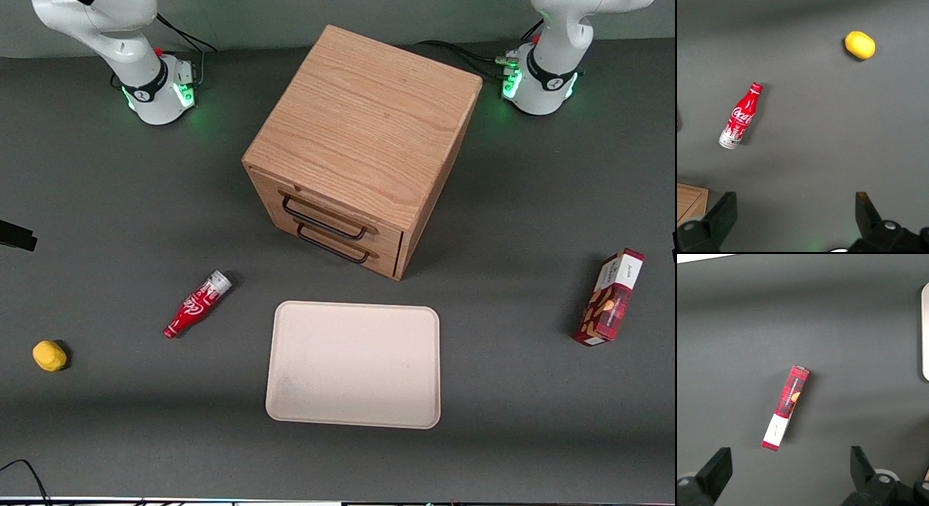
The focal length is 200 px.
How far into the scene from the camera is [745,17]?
0.50 metres

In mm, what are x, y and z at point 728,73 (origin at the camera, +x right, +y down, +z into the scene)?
(-196, -139, 536)

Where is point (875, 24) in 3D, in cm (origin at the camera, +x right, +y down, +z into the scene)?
(18.9, -26.3, 51.9)

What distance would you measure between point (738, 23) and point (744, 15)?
0.03m

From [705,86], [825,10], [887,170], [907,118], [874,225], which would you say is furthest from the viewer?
[887,170]

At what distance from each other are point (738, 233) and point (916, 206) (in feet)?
1.98

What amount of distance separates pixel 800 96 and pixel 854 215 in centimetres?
43.3

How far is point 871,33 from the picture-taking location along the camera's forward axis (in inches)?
20.62

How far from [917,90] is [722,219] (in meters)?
0.61

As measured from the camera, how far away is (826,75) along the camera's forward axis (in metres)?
0.55

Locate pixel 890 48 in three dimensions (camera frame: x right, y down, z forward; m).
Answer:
(0.234, -0.209, 0.535)

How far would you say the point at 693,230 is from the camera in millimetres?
93

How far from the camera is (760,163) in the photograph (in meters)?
0.61

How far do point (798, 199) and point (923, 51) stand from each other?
0.56 m

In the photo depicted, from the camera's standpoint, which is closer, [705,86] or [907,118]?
[705,86]

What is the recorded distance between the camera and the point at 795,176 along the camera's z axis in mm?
622

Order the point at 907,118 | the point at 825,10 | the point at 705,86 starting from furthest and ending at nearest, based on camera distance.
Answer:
the point at 907,118 → the point at 705,86 → the point at 825,10

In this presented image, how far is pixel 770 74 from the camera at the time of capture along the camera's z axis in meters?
0.54

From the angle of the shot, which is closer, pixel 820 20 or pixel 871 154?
pixel 820 20

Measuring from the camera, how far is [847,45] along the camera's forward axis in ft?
1.66

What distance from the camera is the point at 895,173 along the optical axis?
63.6 centimetres

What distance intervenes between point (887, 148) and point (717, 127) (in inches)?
19.93
